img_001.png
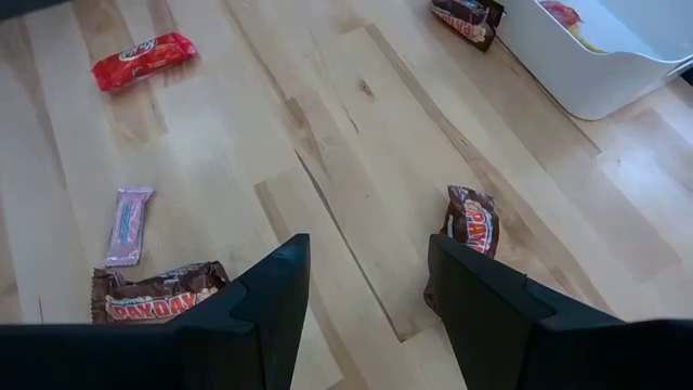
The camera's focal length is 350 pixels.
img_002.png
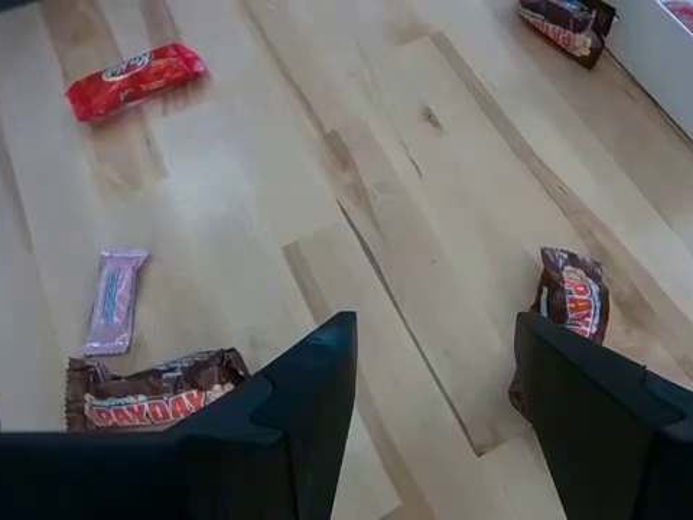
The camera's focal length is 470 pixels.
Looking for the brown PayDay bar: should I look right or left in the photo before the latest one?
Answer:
left
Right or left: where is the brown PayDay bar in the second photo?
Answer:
left
